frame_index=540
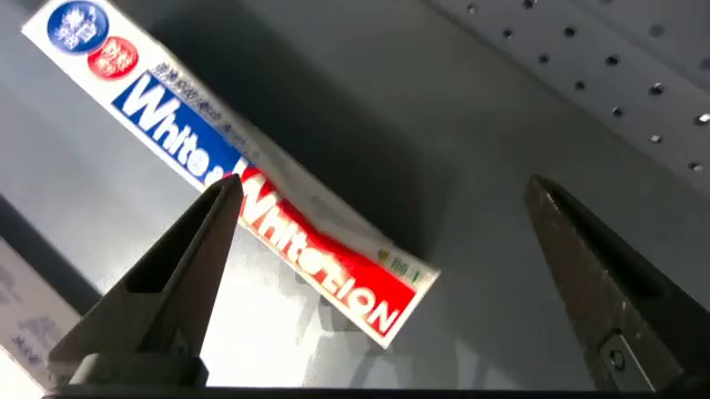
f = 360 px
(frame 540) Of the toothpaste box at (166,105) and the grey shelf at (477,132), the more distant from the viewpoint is the grey shelf.
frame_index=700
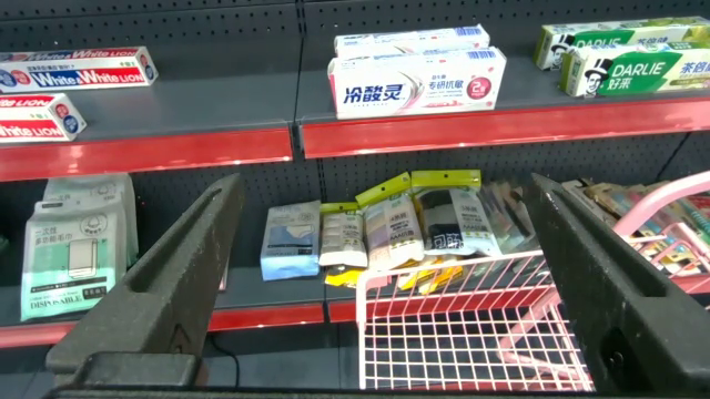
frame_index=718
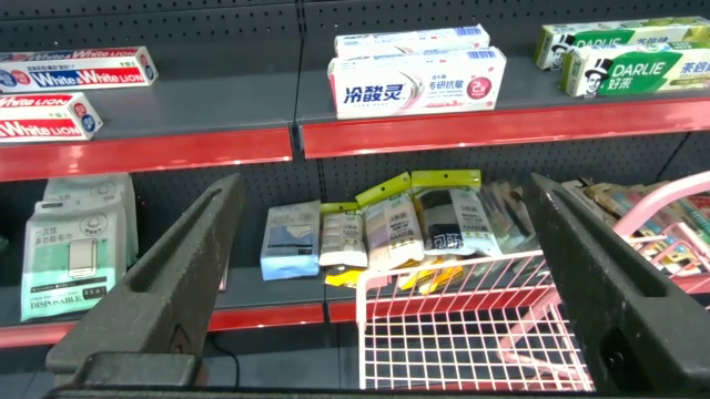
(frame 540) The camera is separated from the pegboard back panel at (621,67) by 17.9 cm.
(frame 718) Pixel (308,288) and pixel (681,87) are 66.1 cm apart.
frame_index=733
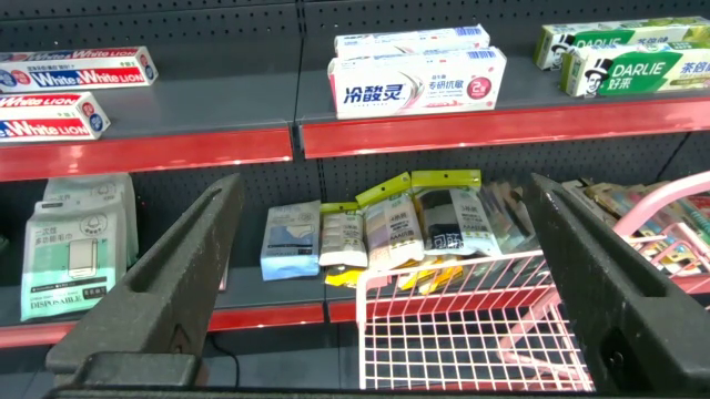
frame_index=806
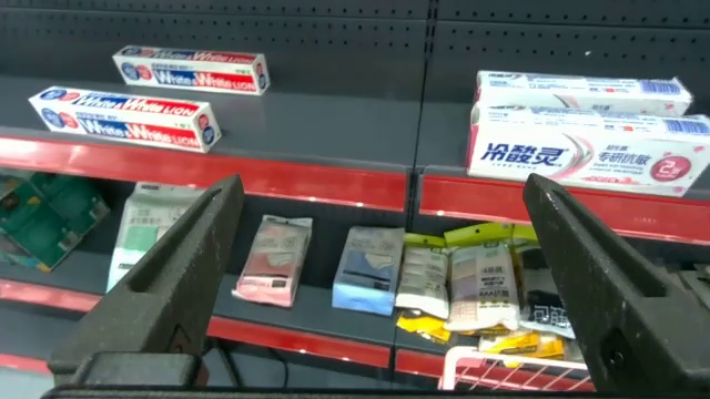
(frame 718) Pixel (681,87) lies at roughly 45.8 cm from the camera.
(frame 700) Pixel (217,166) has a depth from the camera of 86.3 cm.
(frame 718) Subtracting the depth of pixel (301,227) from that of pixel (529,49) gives -24.6 cm.
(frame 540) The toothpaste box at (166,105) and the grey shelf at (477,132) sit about 16.4 cm from each other.
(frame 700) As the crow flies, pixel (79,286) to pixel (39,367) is 51.4 cm.
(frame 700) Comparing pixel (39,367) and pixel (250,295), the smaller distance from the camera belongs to pixel (250,295).
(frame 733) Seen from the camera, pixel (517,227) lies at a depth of 80.0 cm.
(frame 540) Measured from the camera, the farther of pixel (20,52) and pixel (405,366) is pixel (20,52).
